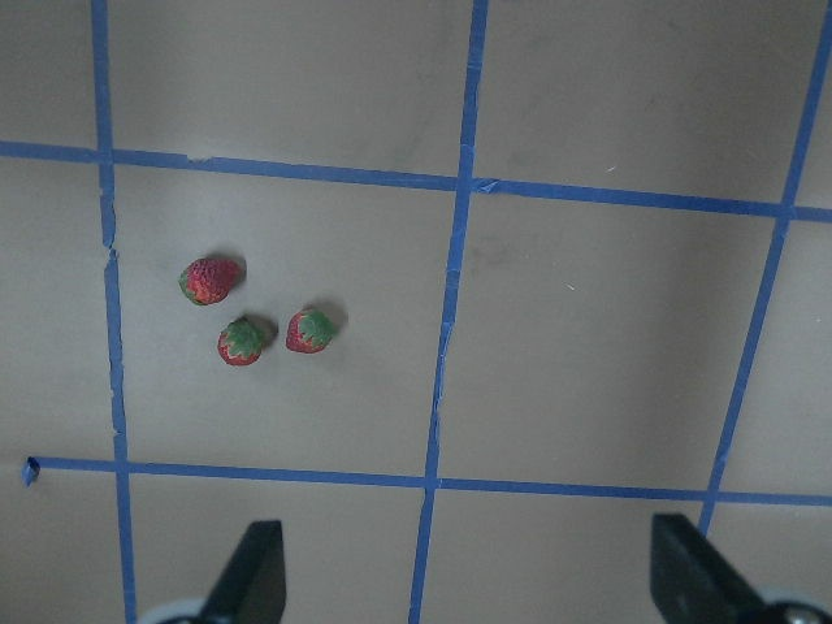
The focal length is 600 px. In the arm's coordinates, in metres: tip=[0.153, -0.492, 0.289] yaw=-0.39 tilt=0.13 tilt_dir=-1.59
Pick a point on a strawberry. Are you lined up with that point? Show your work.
Strawberry: pixel (310, 332)
Going straight down, the gripper lands at: (418, 303)
Gap right in the image ~ -0.077 m
Gap up in the image ~ -0.011 m
Image right, in the arm's axes = (cos(yaw), sin(yaw)) = (cos(-0.39), sin(-0.39)) = (0.925, -0.380)
Image up, in the arm's axes = (-sin(yaw), cos(yaw)) = (0.380, 0.925)
Move = gap right * image right + gap up * image up = -0.077 * (0.925, -0.380) + (-0.011) * (0.380, 0.925) = (-0.075, 0.019) m
Target = tip + move = (0.153, -0.492) + (-0.075, 0.019) = (0.078, -0.473) m
Length of the move = sqrt((-0.075)**2 + 0.019**2) = 0.077 m
Lined up (within 0.02 m)? 0.077 >= 0.02, so no
